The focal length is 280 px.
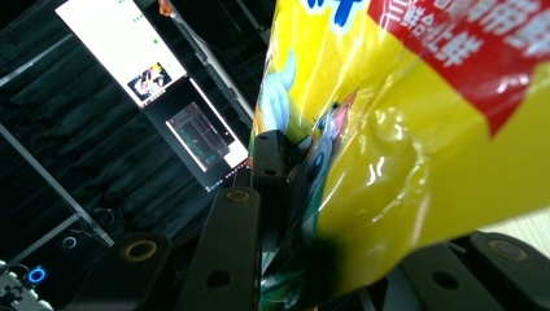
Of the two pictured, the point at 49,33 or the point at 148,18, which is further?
the point at 49,33

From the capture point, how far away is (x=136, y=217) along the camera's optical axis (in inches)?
92.72

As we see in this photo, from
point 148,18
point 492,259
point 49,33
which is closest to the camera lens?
point 492,259

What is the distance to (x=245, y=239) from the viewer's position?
0.063 metres

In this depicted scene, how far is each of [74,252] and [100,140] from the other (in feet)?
2.942

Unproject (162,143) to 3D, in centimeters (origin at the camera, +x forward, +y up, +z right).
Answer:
(233.5, 10.4, -92.9)

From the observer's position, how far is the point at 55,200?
218.4 cm

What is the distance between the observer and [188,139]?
5.948 ft

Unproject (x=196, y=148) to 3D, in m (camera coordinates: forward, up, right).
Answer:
(1.824, 0.047, -0.505)

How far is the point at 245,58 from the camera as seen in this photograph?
2112mm

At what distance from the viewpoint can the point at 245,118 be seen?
175.1 centimetres

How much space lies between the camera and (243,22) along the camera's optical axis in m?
1.251

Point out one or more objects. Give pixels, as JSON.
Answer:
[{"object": "bag", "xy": [417, 148]}]

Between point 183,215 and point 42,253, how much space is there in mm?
1062

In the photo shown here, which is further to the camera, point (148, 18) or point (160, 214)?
point (160, 214)

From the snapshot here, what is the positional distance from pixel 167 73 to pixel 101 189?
3.954 ft

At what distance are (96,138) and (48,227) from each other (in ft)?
2.598

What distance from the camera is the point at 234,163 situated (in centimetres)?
184.8
